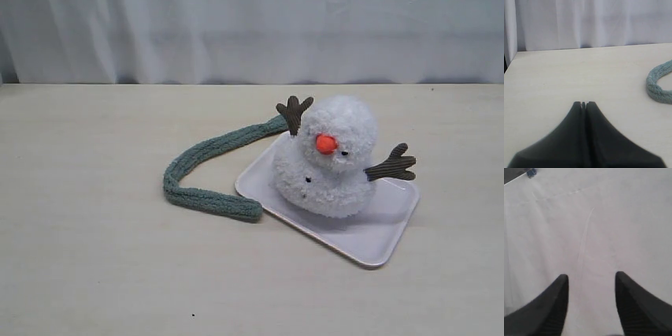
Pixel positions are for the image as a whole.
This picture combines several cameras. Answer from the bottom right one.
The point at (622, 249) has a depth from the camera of 0.720 metres.
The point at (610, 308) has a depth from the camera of 0.737 metres.
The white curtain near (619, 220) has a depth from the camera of 0.723 metres.
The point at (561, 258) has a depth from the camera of 0.799 metres.
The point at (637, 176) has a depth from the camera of 0.706 metres.
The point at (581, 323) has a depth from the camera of 0.773 metres.
